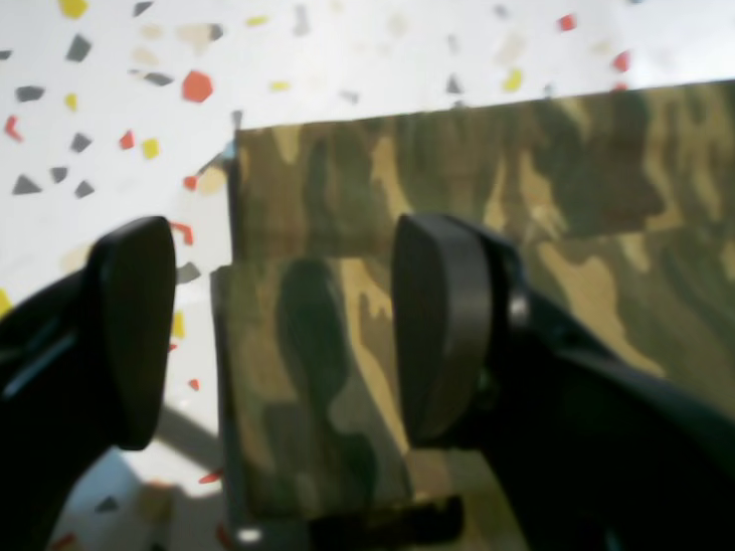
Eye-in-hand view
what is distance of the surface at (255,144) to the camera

18.5 cm.

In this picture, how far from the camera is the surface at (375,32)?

20.9 cm.

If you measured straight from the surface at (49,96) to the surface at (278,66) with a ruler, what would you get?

8.2 cm.

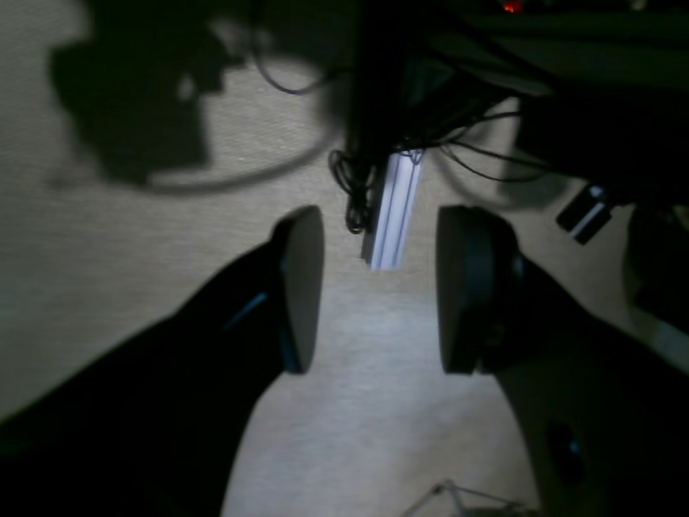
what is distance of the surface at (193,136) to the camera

57.0 cm.

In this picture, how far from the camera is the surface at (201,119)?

56.2 cm.

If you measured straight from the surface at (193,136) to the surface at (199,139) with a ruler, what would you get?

0.9 cm.

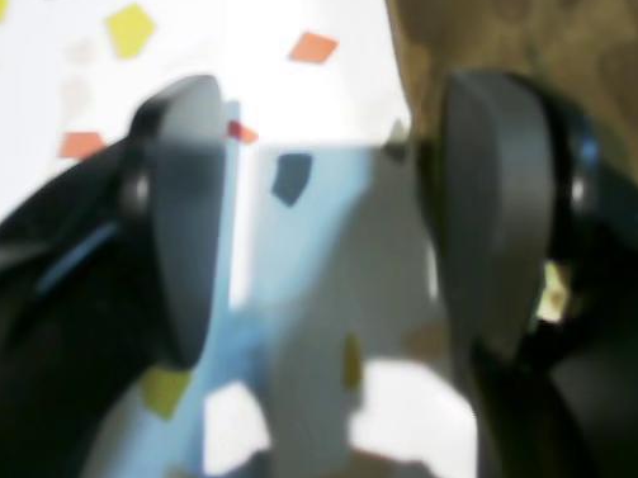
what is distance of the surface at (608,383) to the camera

8.1 cm.

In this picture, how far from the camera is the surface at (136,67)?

16.2 cm.

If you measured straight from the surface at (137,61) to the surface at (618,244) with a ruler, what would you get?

12.2 cm.

